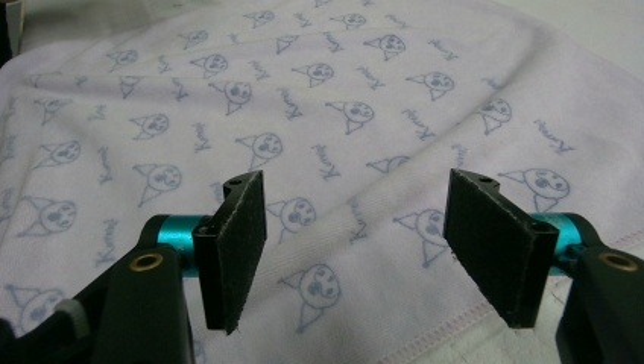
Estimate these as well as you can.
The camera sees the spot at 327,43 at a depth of 10 in.
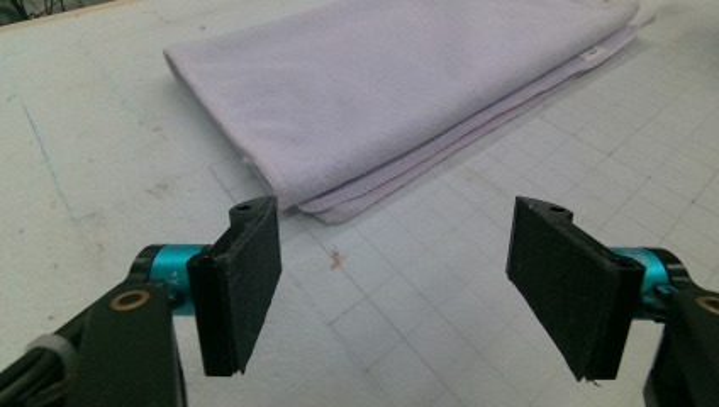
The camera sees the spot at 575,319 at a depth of 3 in.
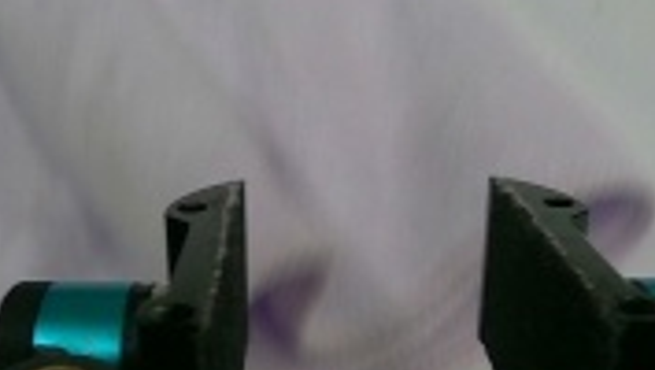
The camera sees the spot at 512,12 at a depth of 8 in.
